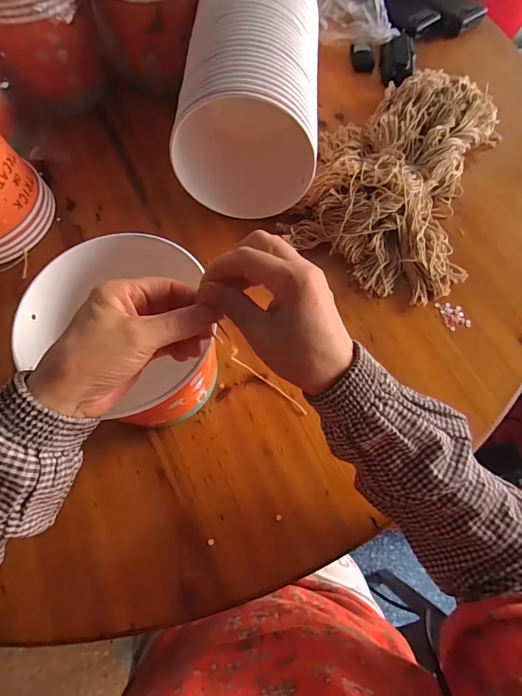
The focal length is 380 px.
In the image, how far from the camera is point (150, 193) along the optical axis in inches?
20.94

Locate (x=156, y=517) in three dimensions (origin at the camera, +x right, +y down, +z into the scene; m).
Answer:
(-0.104, 0.167, 0.373)

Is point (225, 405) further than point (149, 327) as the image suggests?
Yes

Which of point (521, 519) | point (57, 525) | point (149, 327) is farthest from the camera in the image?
point (57, 525)

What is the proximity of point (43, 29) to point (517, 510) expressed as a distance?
0.750 meters

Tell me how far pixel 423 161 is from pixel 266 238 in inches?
13.52

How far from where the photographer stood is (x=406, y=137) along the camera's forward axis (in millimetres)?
490

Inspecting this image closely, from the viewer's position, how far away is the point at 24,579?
0.350 m

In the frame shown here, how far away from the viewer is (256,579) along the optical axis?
35.3cm

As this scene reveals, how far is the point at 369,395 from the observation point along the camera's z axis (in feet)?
0.801

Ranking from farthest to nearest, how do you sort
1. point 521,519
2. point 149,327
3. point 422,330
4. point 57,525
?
point 422,330 → point 57,525 → point 521,519 → point 149,327

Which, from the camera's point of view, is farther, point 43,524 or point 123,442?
point 123,442

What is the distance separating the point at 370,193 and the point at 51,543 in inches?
20.54

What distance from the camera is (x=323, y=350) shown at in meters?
0.234

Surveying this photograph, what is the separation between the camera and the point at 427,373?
0.427m

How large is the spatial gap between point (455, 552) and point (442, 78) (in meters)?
0.587

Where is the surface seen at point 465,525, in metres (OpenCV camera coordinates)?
(0.145, 0.127, 0.269)

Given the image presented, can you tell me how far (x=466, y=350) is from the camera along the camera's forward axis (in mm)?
434

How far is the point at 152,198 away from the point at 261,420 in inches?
13.69

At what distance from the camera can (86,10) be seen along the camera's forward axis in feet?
1.646

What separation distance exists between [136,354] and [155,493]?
21.0 cm

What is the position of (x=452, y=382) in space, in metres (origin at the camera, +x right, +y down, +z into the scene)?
(0.214, 0.038, 0.422)

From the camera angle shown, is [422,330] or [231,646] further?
[422,330]
